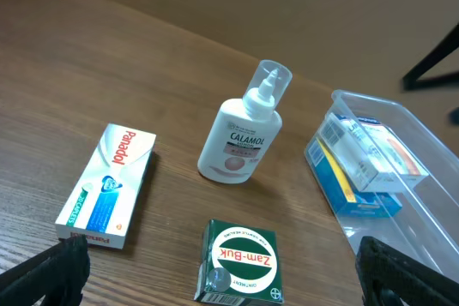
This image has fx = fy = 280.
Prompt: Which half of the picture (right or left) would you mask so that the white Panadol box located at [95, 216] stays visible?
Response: right

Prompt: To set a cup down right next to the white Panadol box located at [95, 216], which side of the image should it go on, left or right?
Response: left

